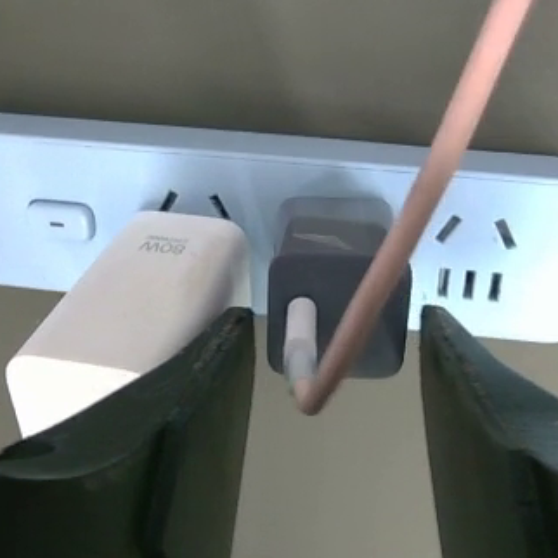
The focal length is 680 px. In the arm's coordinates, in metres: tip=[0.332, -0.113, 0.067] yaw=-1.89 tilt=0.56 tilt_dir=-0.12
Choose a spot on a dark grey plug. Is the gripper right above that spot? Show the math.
Dark grey plug: pixel (330, 243)
Where the gripper would land: (333, 323)
Offset right in the picture ≈ 0.001 m
Offset up in the picture ≈ 0.022 m
Picture right, in the arm's axes = (cos(yaw), sin(yaw)) = (cos(-1.89), sin(-1.89)) = (-0.314, -0.949)
Picture up, in the arm's axes = (-sin(yaw), cos(yaw)) = (0.949, -0.314)
Move = offset right · picture right + offset up · picture up = 0.001 · (-0.314, -0.949) + 0.022 · (0.949, -0.314) = (0.021, -0.008) m
Goal = tip + move = (0.332, -0.113) + (0.021, -0.008) = (0.353, -0.121) m
Length of the move = √(0.021² + (-0.008)²) = 0.022 m
Lined up (within 0.02 m)? 0.022 ≥ 0.02, so no
